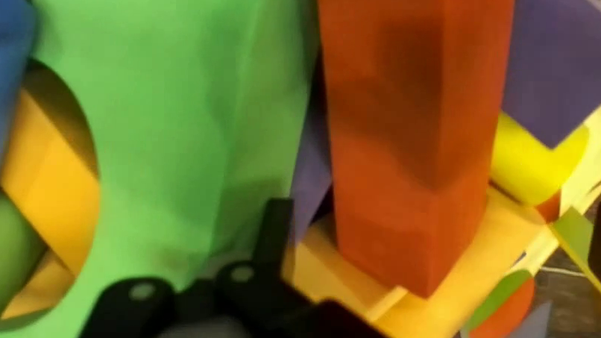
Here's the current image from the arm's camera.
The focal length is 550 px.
larger camera distance the green block at x=164, y=77 or the purple block at x=570, y=55	the purple block
further back: pixel x=444, y=127 or pixel x=585, y=186	pixel x=585, y=186
depth at pixel x=261, y=86	13.9 cm
pixel x=203, y=224 observed depth	14.1 cm
real distance the green block at x=164, y=77 to the purple block at x=570, y=55	12.4 cm
